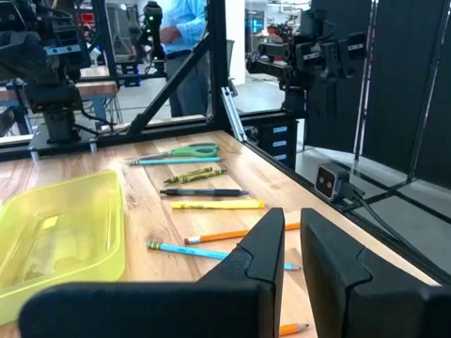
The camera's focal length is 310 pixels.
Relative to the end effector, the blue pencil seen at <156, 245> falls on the left.
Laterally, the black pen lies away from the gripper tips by 0.09 metres to the left.
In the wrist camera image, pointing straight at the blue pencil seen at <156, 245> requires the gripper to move down.
